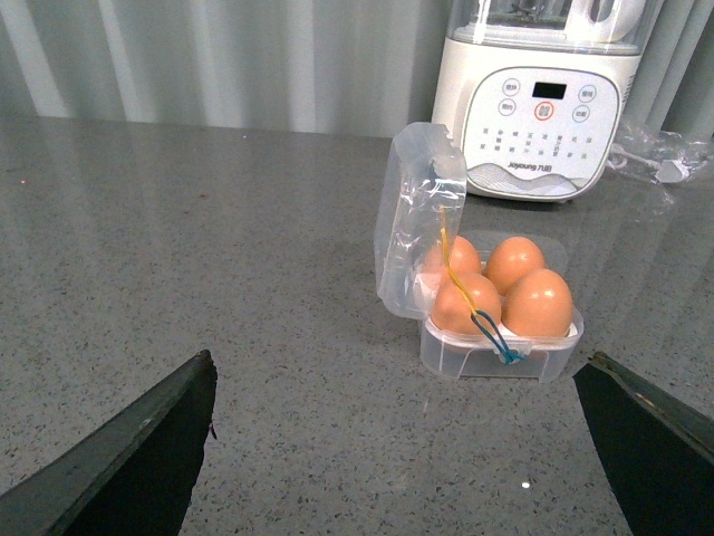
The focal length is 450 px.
distance camera the box at [492, 360]
Use millimeters.
=> 269
distance camera the point at [249, 303]
Use millimeters.
=> 335
distance camera the point at [420, 70]
Use millimeters.
=> 698
distance camera the point at [515, 162]
Use millimeters.
=> 479
distance camera the point at [70, 77]
Use millimeters.
=> 715
distance camera the point at [83, 386]
Use millimeters.
=> 259
What's the camera's distance to the point at [249, 235], in millimeters?
=> 426
